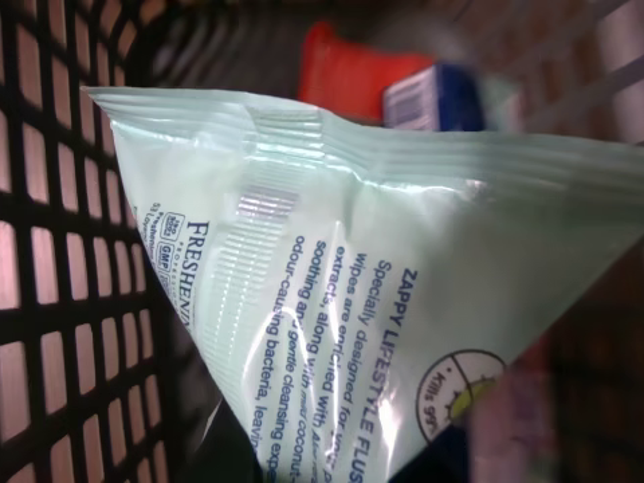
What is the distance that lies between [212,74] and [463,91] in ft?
0.506

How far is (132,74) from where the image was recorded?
0.260 meters

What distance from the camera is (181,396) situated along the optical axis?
0.258 meters

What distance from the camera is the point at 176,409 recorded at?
0.256 metres

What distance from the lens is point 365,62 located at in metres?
0.277

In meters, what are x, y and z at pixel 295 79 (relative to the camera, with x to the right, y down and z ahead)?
(-0.017, -0.106, 0.285)

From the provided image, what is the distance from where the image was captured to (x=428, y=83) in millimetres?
238

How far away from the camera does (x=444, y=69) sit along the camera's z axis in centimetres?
23.6

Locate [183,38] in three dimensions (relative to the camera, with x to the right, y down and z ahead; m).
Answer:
(-0.089, -0.130, 0.275)

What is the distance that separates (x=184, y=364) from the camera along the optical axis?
0.260m

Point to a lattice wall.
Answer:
[18, 242]

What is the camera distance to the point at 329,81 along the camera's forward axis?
10.77 inches

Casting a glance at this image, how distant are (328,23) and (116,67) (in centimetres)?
13.4
